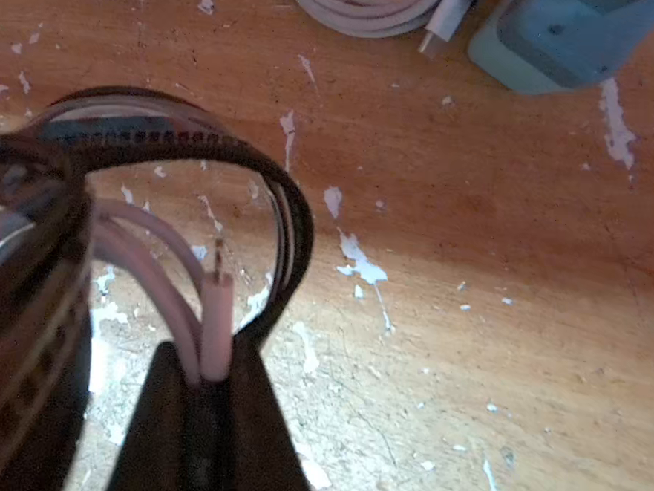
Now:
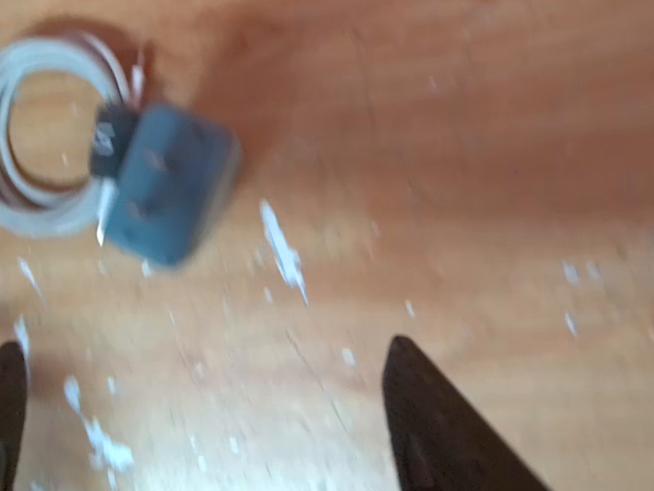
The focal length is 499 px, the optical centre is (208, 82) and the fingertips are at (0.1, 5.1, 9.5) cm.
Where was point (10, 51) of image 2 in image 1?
out of view
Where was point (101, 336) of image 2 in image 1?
[377, 155]
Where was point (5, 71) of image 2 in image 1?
out of view
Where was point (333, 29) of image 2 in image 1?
out of view
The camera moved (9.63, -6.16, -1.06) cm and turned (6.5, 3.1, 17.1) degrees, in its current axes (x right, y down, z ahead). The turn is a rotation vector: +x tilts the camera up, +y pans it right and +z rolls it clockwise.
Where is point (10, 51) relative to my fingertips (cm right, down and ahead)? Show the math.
In image 1: out of view, so can't triangulate
Depth ≈ 19.6 cm
Right of the camera = (x − centre x) × depth ÷ focal length = (10 − 208) × 19.6 ÷ 499 = -7.8 cm
Down from the camera = (y − centre y) × depth ÷ focal length = (51 − 82) × 19.6 ÷ 499 = -1.2 cm
Offset = (right, down, depth) − fingertips = (-7.8, -1.2, 19.6) − (0.1, 5.1, 9.5) = (-7.9, -6.3, 10.1) cm
Between the fingers? no
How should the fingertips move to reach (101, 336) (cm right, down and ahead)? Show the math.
In image 1: (377, 155)
Lens distortion: small
With the camera's turn undone = (377, 155) rotated by (-6.5, -3.1, -17.1) degrees = (373, 162)
Disparity in x = 373 − 101 = 272 px
Pixels from centre = 373 − 208 = 165 px
Depth = (focal length × move right − pixels from centre × move ahead) ÷ disparity = (499 × 9.63 − 165 × (-1.06)) ÷ 272 = (4805.37 − (-174.9)) ÷ 272 = 4980.27 ÷ 272 = 18.3 cm
Right of the camera ≈ -3.9 cm
Down from the camera ≈ 8.7 cm
Offset = (right, down, depth) − fingertips = (-3.9, 8.7, 18.3) − (0.1, 5.1, 9.5) = (-4.0, 3.6, 8.8) cm
Between the fingers? no
